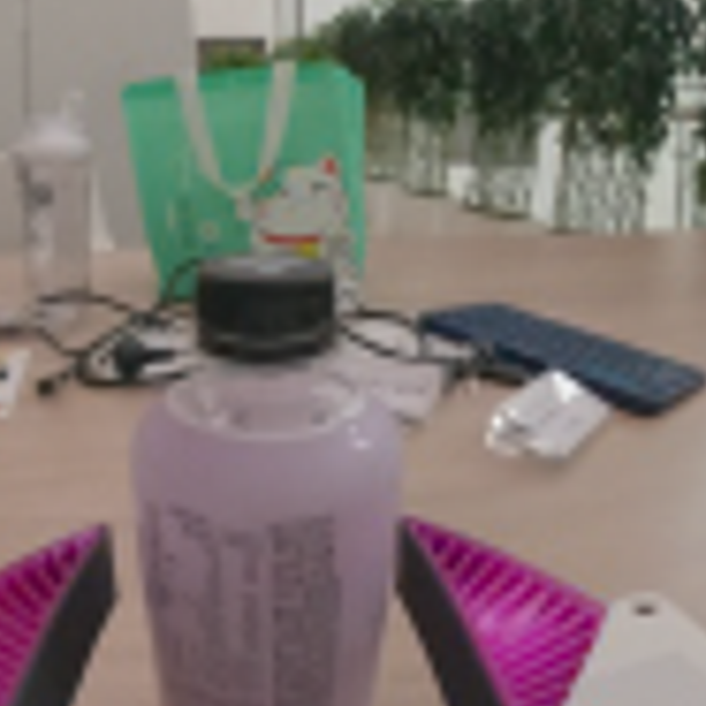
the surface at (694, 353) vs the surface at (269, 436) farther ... surface at (694, 353)
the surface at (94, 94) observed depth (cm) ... 277.2
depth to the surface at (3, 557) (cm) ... 28.3
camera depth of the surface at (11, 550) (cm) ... 29.0
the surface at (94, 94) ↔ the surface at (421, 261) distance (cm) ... 243.9
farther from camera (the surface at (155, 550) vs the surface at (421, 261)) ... surface at (421, 261)
